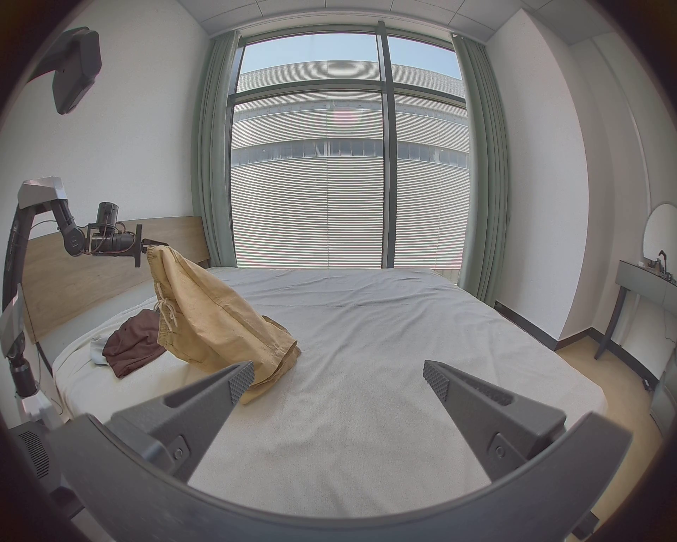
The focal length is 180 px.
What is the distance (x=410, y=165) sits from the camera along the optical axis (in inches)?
52.13

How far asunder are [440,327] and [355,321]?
329 mm

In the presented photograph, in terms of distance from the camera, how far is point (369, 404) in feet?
1.126

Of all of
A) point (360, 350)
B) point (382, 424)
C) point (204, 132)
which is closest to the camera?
point (382, 424)

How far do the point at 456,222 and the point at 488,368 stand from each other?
1.411 m

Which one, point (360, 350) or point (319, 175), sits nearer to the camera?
point (360, 350)

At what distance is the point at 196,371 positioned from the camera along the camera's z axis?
40.1 centimetres

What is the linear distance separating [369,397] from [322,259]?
4.388ft

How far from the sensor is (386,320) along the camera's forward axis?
69.2cm

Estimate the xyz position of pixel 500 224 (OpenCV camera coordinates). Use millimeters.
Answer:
(1434, -413, 1251)

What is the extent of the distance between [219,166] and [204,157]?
0.167m

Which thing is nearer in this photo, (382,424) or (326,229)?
(382,424)

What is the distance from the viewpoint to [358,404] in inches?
13.55

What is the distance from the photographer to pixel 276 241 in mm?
1567

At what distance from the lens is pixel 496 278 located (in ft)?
4.508

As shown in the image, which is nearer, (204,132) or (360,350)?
(360,350)

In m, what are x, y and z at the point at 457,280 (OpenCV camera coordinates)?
(1.140, 0.089, 1.550)

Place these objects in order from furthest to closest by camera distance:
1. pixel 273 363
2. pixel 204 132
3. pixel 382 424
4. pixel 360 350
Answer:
pixel 204 132 → pixel 360 350 → pixel 273 363 → pixel 382 424

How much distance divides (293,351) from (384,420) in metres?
0.290

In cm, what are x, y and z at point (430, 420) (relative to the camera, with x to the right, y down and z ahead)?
(18.8, 30.2, 28.1)

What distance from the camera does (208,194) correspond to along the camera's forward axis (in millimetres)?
1272

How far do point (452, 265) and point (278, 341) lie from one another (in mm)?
1649

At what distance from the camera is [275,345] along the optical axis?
0.404 metres
